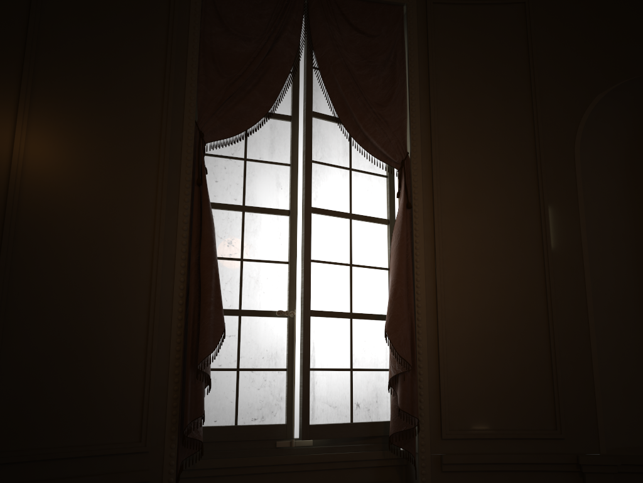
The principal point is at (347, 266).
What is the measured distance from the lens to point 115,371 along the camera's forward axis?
103 inches

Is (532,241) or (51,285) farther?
(532,241)

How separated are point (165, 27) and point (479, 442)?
2890 millimetres

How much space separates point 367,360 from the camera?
336 cm

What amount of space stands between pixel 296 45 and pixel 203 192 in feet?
3.86

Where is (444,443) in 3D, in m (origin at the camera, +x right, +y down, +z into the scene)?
(0.55, 0.99, 3.15)

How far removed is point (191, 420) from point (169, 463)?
0.22m

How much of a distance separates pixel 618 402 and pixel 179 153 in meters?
2.99

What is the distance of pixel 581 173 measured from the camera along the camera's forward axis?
3.42m

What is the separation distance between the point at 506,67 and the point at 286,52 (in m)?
1.42

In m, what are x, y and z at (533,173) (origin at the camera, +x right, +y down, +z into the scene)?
(1.16, -0.58, 3.46)

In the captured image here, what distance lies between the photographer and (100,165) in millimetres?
2719

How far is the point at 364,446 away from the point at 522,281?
1356mm

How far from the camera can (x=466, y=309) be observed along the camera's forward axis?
3.31 m

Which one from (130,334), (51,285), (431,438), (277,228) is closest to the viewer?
(51,285)

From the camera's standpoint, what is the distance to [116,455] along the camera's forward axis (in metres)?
2.56

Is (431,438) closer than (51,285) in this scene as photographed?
No

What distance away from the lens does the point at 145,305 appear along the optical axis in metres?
2.74

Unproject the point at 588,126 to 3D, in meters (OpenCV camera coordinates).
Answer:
(1.56, -0.91, 3.60)

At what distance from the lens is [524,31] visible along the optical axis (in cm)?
366

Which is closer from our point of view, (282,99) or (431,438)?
(431,438)

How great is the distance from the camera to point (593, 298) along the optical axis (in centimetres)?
344

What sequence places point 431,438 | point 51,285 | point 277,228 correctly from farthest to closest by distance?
point 277,228, point 431,438, point 51,285
